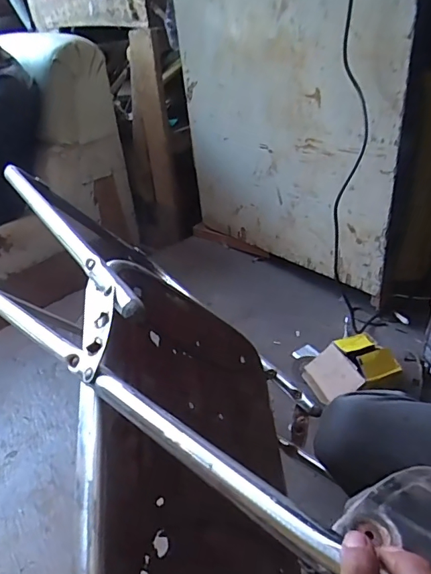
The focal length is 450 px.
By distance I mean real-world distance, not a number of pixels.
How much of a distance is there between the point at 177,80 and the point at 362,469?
3.903 feet

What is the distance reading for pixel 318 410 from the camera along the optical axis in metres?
0.693

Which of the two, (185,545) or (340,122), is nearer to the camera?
(185,545)

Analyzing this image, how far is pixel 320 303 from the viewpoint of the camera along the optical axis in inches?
43.56

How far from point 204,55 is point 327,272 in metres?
0.578

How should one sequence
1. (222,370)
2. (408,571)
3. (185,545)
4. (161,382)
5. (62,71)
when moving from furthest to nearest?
(62,71)
(222,370)
(161,382)
(185,545)
(408,571)

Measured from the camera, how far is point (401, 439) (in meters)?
0.492

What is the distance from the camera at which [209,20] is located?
990 millimetres

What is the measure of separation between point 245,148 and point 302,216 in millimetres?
211

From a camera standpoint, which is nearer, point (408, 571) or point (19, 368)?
point (408, 571)

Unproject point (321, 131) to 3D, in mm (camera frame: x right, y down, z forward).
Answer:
(211, -311, 926)

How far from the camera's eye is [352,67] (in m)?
0.816

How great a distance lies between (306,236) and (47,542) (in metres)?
0.805

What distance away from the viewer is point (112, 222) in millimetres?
1452

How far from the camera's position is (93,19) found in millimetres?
1345

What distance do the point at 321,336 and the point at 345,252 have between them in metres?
0.192

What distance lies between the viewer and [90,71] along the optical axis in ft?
3.838

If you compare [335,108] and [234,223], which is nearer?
[335,108]

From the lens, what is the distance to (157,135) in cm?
132.1

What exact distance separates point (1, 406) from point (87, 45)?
913mm

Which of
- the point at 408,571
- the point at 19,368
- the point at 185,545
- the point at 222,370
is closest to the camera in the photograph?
the point at 408,571

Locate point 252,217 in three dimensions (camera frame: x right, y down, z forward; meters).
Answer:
(0.095, -0.182, 1.197)

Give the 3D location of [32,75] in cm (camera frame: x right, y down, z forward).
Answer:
(-47.1, -54.4, 115.4)
